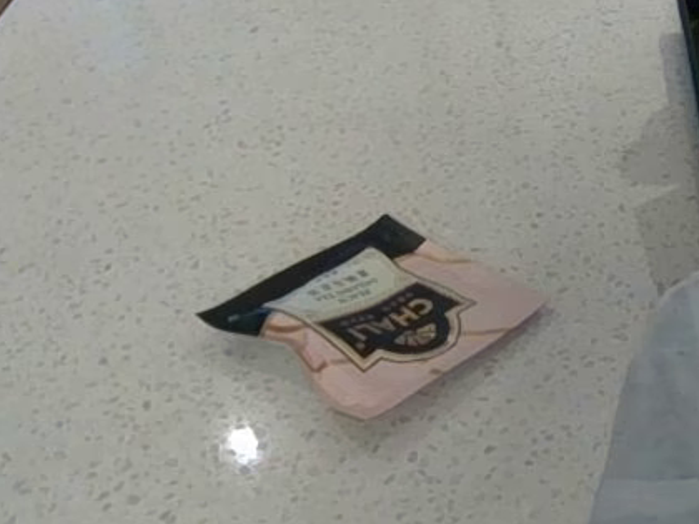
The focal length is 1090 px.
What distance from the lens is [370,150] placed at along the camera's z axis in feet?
1.614

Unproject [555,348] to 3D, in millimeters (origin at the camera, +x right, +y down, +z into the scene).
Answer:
(70, 30, 375)

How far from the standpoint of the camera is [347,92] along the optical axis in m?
0.537

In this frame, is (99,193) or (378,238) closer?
(378,238)

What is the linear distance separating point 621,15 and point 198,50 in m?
0.212

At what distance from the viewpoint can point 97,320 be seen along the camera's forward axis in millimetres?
437

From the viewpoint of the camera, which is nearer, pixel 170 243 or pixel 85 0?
pixel 170 243

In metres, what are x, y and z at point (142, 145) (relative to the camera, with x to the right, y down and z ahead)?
(-0.087, -0.050, 0.527)

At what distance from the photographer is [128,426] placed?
1.278 ft

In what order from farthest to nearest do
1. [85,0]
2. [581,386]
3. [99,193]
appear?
[85,0] > [99,193] > [581,386]

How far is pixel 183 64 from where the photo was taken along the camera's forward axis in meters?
0.581

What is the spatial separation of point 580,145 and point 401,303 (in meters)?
0.125

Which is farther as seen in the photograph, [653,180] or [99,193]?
[99,193]

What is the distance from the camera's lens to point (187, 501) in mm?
359

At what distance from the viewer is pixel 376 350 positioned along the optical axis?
0.377 m

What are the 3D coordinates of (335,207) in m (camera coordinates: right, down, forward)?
(-0.004, -0.022, 0.465)

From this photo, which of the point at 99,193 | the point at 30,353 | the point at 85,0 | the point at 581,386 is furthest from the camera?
the point at 85,0

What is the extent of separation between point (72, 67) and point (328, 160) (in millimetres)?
166

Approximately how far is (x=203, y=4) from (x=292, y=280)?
261mm

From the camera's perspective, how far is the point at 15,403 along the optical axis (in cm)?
41.0

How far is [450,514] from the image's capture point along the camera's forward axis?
33.1 centimetres

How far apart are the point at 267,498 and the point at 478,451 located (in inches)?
2.64

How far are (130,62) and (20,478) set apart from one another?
26.6 cm
